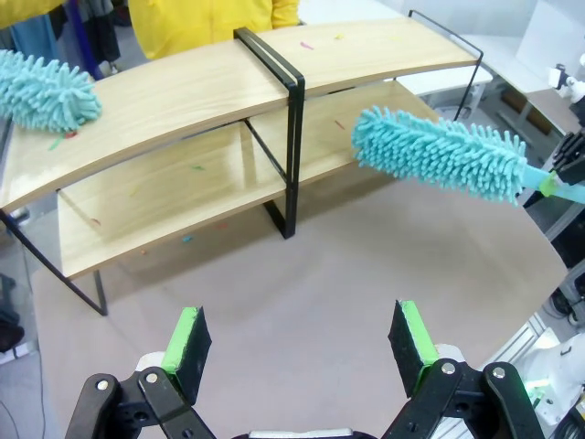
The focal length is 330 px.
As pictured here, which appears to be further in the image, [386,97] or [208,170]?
[386,97]

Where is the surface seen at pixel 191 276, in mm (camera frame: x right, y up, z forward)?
(-197, -101, 622)

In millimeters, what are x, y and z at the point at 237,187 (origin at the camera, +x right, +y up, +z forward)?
(-91, 62, 540)

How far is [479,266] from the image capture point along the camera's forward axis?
65.9 cm

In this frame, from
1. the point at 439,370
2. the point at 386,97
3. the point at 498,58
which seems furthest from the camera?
the point at 498,58

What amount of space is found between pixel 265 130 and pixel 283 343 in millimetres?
395

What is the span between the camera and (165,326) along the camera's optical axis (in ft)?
1.857

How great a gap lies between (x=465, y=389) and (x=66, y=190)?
0.662m

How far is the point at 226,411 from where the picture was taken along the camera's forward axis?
0.491 meters

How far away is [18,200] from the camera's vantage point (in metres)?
0.300

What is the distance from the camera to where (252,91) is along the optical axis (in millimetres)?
395

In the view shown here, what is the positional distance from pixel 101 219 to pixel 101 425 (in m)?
0.507

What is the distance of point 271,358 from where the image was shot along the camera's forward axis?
1.791ft

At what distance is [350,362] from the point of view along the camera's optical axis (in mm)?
547

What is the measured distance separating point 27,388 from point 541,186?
206.0 centimetres

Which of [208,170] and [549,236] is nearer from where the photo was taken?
[208,170]

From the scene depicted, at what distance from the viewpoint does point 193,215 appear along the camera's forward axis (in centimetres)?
50.6

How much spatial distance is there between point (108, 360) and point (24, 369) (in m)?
1.338

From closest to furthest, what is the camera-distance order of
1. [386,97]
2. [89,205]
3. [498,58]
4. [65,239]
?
[65,239] → [89,205] → [386,97] → [498,58]

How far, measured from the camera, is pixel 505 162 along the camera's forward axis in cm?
39.2

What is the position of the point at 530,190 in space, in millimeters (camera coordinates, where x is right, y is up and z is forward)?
(1380, 196, 1572)

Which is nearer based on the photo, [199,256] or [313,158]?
[313,158]

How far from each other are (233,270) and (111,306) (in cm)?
25.9
